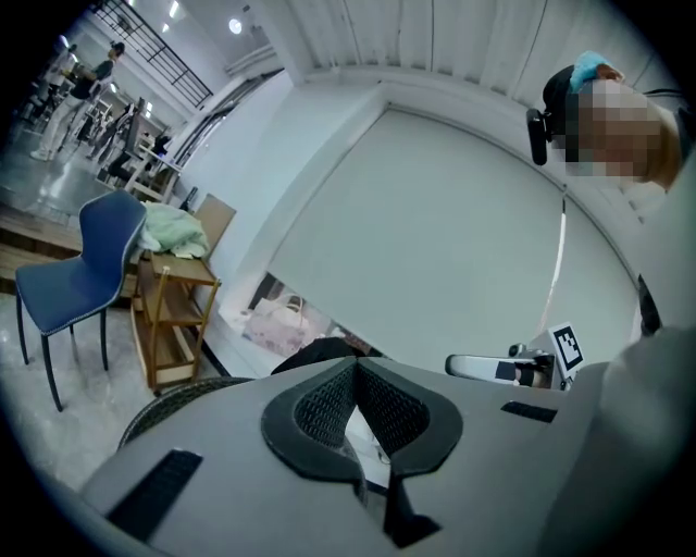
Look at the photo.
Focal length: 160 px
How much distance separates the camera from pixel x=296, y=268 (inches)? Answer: 39.9
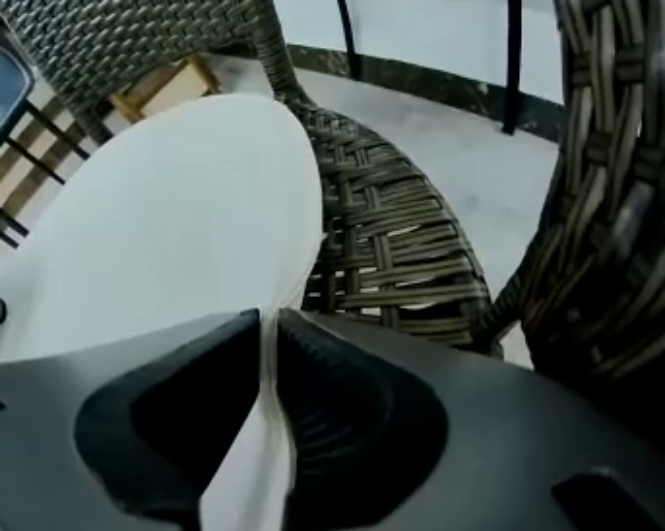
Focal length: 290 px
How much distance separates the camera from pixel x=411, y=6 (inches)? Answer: 16.2
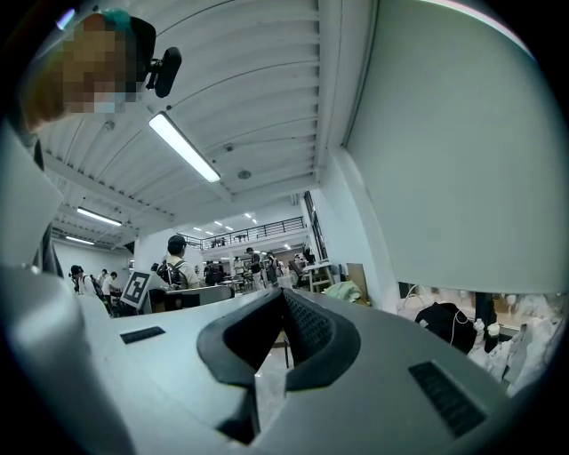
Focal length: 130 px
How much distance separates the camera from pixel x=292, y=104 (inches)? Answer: 48.9
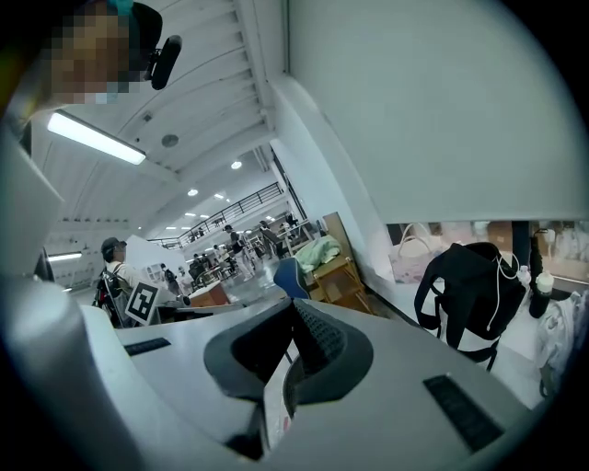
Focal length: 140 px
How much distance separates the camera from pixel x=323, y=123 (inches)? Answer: 38.3
